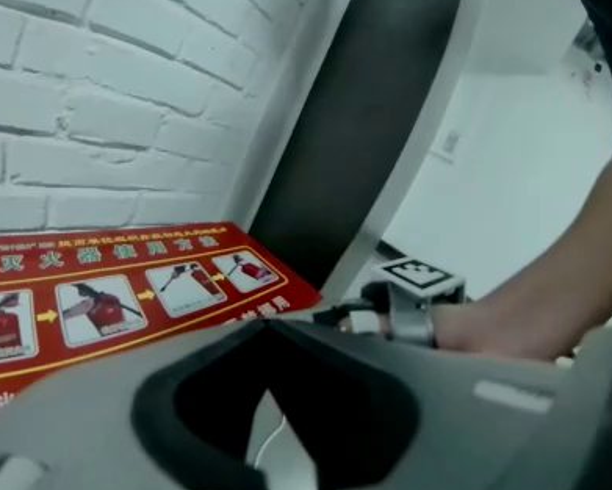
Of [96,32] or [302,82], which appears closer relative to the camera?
[96,32]

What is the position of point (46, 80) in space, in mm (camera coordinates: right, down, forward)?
(-238, -149, 102)

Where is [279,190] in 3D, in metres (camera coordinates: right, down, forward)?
(-0.050, -0.107, 0.453)

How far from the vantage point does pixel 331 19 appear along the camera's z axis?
322mm

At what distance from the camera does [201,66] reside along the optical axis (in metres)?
0.232

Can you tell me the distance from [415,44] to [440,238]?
2.370 meters

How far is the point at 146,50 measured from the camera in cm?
16.6

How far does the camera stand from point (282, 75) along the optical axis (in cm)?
34.8

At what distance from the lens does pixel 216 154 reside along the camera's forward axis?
0.345 metres

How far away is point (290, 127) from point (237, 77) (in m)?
0.147

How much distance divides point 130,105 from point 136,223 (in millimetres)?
173

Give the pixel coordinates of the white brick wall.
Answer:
(27, 41)

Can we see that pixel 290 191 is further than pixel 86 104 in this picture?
Yes

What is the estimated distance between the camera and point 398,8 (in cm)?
28.1

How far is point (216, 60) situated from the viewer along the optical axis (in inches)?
9.57

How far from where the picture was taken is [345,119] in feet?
1.228

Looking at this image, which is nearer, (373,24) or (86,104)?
(86,104)

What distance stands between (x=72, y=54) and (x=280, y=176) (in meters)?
0.380
